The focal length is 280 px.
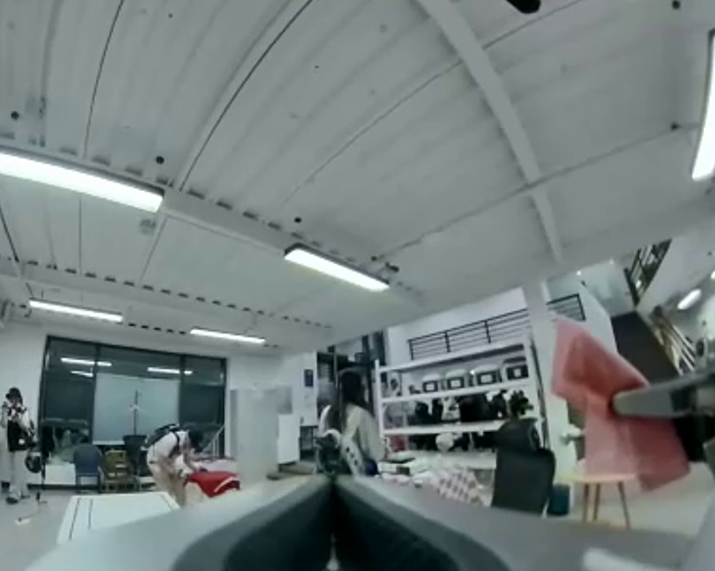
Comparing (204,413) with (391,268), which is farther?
(204,413)

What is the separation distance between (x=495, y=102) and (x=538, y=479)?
1831 millimetres

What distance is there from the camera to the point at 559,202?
240.8 centimetres

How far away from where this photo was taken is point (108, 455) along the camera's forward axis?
2.700 metres

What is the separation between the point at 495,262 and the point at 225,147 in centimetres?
314.2

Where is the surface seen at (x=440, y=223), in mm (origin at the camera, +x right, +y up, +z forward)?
(775, 591, 2663)

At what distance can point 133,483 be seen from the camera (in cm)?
272.0

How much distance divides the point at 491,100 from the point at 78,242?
11.243 ft

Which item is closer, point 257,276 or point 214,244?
point 214,244

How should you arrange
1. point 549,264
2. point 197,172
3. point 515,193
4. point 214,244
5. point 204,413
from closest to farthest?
point 197,172 < point 515,193 < point 214,244 < point 549,264 < point 204,413

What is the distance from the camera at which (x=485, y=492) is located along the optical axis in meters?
1.982

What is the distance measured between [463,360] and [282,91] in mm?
3300

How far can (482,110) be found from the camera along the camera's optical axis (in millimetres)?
1617

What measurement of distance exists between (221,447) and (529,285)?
567.1 centimetres

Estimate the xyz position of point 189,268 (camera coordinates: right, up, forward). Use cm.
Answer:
(-183.1, 23.7, 283.2)

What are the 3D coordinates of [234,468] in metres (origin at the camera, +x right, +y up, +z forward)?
(-2.142, -3.196, 4.046)

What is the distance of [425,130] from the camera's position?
175.6 centimetres

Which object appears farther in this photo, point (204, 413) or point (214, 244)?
point (204, 413)

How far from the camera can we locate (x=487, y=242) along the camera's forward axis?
301.3cm

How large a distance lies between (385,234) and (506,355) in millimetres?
1858

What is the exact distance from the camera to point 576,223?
270.0 cm

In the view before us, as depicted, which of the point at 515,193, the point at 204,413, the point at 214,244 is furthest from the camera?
the point at 204,413

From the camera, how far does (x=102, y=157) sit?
4.646ft
